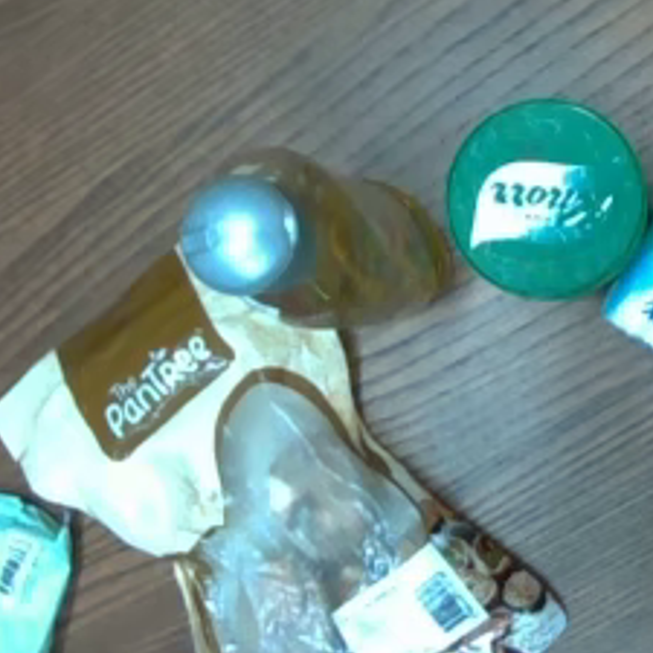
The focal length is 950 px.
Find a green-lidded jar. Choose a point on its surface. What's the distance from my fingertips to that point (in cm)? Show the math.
Where the fingertips would meet: at (445, 609), depth ~ 9.5 cm
Green-lidded jar: at (549, 204), depth ~ 29.9 cm
Forward = object depth - fingertip depth = 29.9 - 9.5 = 20.4 cm
Right of the fingertips ~ 3.3 cm
Down from the fingertips ~ -5.3 cm
Straight-line distance = sqrt(forward**2 + right**2 + down**2) = sqrt(20.4**2 + 3.3**2 + (-5.3)**2) = 21.3 cm
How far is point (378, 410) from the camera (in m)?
0.40
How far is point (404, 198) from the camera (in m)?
0.38
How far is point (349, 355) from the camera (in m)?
0.40
